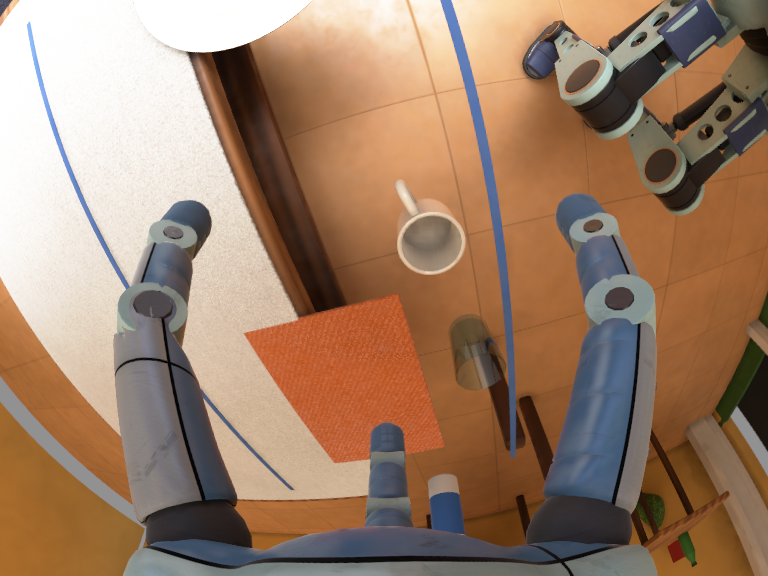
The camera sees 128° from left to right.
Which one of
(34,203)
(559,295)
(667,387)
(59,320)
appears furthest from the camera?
(667,387)

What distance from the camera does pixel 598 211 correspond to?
0.094 meters

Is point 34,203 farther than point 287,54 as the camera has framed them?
No

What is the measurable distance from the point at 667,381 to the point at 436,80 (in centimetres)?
163.3

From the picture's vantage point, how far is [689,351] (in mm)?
1122

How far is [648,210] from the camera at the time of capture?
0.802m

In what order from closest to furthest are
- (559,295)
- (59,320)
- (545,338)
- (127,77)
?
(127,77), (59,320), (559,295), (545,338)

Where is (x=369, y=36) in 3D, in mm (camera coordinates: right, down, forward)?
(-31, -542, 607)

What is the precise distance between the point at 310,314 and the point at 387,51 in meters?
0.581

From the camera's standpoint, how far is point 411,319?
0.991 m

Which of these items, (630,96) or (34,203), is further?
(34,203)

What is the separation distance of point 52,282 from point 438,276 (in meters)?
0.905

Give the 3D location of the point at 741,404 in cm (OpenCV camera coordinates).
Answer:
(241.9, 78.8, 132.8)

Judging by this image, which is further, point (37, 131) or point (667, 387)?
point (667, 387)

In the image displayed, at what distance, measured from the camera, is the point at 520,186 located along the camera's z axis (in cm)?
78.6

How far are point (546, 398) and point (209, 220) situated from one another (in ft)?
4.507

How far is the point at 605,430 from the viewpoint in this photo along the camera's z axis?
0.154 ft

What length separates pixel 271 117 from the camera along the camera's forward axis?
1.600ft

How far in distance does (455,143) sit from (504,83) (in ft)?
0.620

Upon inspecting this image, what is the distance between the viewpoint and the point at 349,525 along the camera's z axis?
186.5 cm

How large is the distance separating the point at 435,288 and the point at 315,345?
1.683ft

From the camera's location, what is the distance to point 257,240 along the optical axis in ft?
1.330

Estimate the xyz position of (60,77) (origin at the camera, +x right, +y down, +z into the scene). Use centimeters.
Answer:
(-45.1, -29.3, 26.1)
